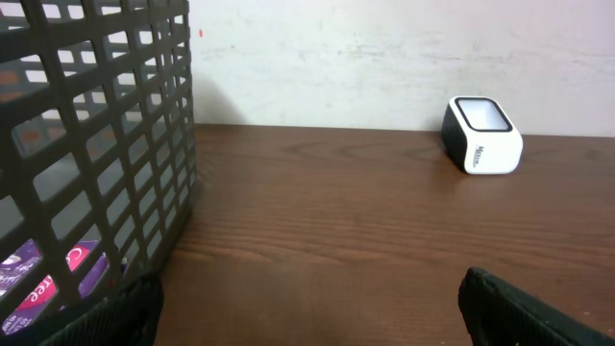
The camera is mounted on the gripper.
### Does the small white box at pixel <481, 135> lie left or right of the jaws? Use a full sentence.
To line up with the small white box at pixel <481, 135>, the gripper must shift right.

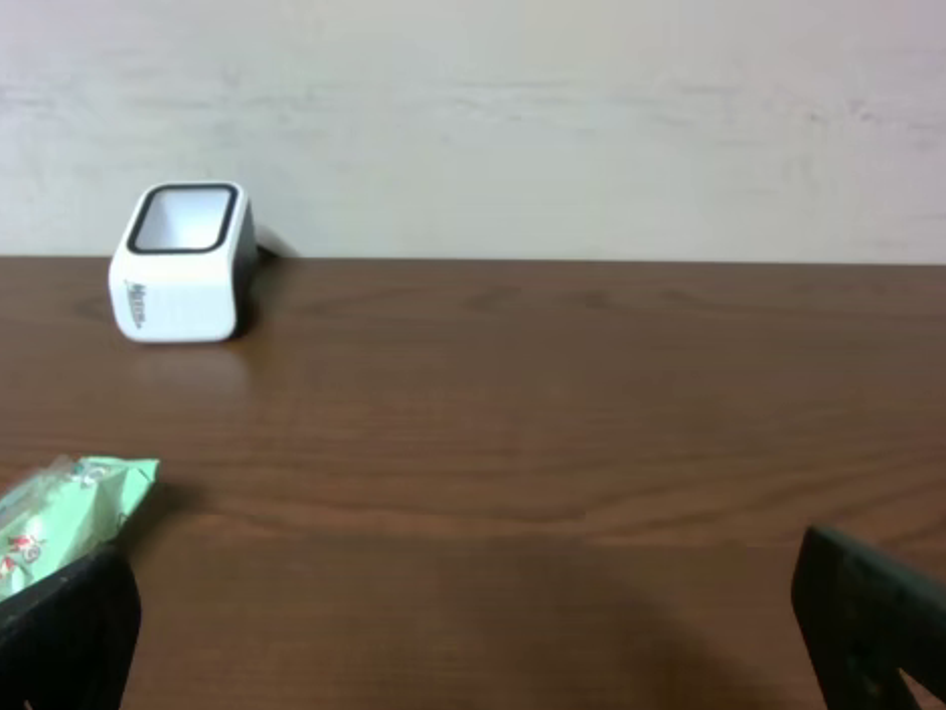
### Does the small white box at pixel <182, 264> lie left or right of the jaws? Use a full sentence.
To line up with the small white box at pixel <182, 264>, the gripper must shift left.

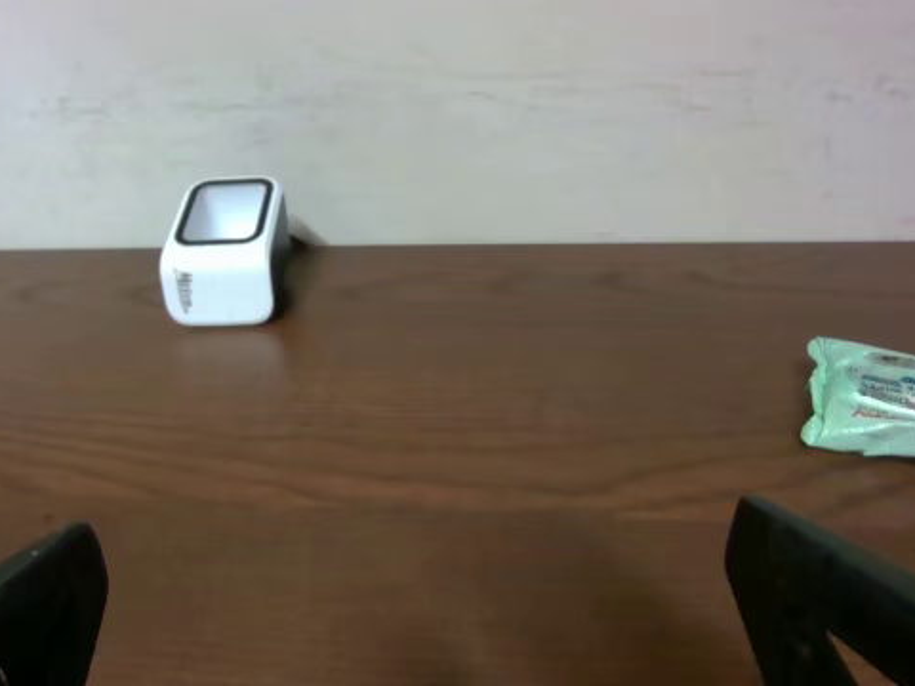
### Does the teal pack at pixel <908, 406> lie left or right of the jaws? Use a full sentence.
To line up with the teal pack at pixel <908, 406>, the gripper must shift right.

